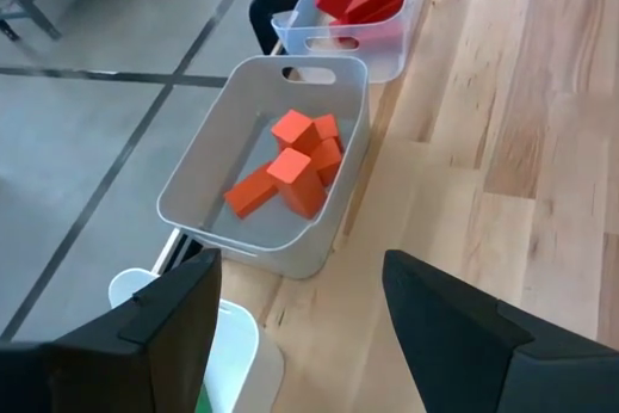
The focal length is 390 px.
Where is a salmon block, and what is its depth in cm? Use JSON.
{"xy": [252, 192], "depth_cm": 38.2}
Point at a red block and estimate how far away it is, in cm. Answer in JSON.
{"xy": [326, 1], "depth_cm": 39.1}
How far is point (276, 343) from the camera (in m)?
0.314
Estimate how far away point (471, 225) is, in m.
0.310
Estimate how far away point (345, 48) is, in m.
0.393
